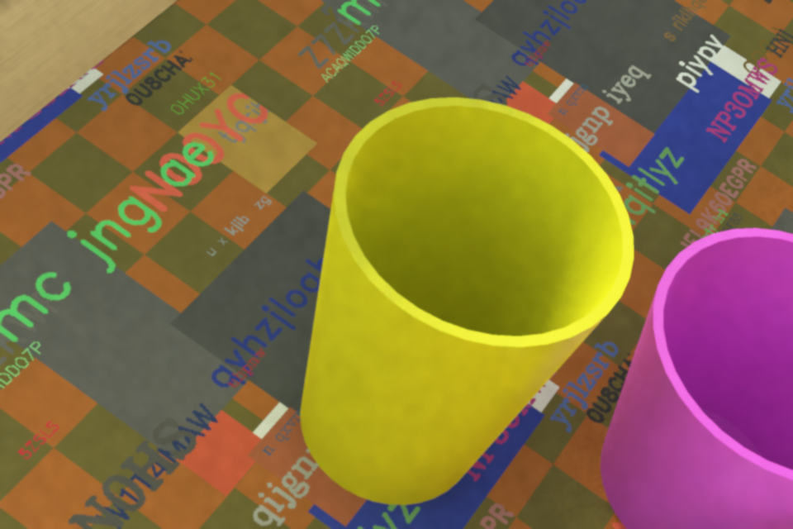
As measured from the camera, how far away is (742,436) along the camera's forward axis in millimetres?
513

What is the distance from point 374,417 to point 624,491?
0.10 m

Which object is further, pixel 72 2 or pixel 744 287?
pixel 72 2

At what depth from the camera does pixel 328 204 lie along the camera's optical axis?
0.53 metres

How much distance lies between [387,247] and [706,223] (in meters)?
0.16

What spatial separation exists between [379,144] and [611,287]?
73mm

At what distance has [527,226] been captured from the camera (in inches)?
17.60

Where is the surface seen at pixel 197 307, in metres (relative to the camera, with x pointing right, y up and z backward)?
(-0.064, -0.014, -0.496)

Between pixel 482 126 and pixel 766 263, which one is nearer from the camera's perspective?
pixel 482 126

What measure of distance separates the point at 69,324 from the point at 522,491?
150 millimetres

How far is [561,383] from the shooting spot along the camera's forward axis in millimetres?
513

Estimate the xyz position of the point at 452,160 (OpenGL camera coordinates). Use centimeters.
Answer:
(1.6, 2.9, -43.9)

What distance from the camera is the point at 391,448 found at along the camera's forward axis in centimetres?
43.7

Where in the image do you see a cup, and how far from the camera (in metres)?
(467, 259), 0.466 metres

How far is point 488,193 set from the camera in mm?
447

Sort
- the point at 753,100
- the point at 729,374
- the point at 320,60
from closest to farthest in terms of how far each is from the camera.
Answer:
the point at 729,374 → the point at 320,60 → the point at 753,100

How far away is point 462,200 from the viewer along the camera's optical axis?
1.478 ft

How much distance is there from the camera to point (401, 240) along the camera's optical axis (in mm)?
460
